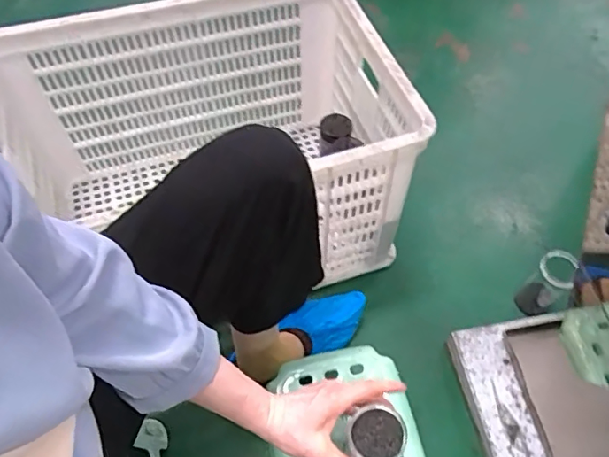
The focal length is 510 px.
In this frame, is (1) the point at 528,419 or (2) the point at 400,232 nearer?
(1) the point at 528,419

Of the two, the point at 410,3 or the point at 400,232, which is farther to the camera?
the point at 410,3

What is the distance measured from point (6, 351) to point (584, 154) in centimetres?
104.3

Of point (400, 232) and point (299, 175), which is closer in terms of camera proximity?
point (299, 175)

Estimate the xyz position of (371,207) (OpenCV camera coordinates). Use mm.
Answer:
(104, -32, 794)

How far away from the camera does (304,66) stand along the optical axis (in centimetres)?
98.6

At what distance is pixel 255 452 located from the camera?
2.587ft

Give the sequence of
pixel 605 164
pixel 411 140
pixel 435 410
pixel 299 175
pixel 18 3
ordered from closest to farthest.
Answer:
pixel 299 175
pixel 411 140
pixel 605 164
pixel 435 410
pixel 18 3

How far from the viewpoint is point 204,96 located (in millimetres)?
986

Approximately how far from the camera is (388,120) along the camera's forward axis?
821 millimetres

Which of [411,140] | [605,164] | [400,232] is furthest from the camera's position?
[400,232]

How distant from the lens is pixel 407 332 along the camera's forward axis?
90.4cm

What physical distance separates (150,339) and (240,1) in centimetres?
60.9

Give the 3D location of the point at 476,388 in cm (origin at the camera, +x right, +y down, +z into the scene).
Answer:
(27.5, 25.5, 81.2)

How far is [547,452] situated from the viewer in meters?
0.759

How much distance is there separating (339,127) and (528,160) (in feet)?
1.440

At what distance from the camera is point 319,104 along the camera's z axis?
1.049m

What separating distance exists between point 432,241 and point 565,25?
2.435 feet

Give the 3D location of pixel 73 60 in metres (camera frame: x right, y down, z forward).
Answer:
(-0.370, -0.269, 0.837)

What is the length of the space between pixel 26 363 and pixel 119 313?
13.3 cm

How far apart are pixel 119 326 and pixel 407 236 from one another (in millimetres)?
707

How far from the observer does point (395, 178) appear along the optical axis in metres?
0.745

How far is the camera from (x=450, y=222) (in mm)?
1076
